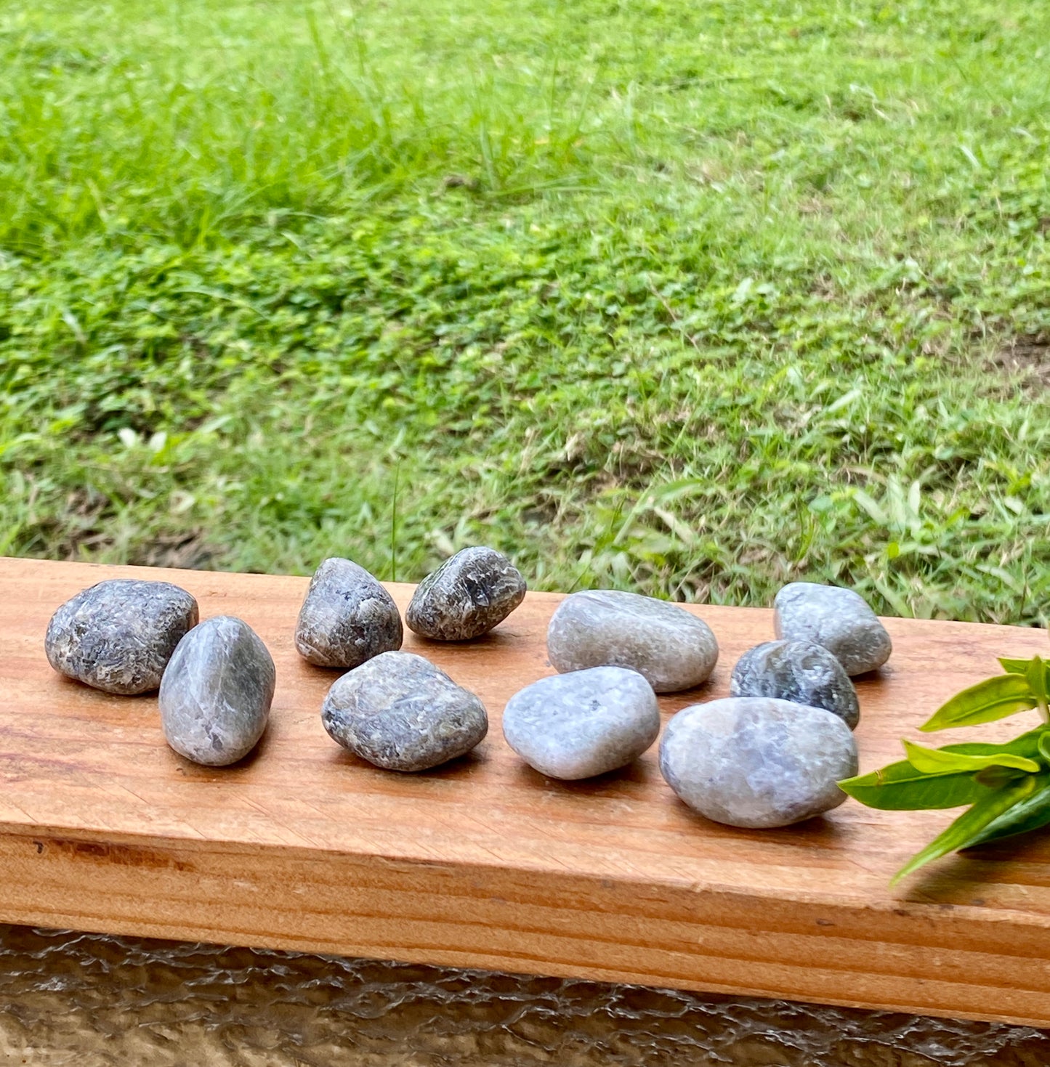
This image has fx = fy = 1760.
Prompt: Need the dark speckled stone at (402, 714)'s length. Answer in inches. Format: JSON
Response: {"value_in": 1.4}

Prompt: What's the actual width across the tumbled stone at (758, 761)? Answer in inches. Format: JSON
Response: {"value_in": 1.0}

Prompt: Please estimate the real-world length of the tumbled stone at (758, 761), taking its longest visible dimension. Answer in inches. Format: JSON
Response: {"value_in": 1.6}

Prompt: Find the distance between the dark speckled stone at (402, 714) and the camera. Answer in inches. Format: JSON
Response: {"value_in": 14.9}

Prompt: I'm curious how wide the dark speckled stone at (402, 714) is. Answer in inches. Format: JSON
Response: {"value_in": 1.0}

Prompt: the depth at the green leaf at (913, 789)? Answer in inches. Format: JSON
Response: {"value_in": 13.5}

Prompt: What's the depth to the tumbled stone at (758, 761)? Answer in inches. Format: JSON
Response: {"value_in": 13.9}

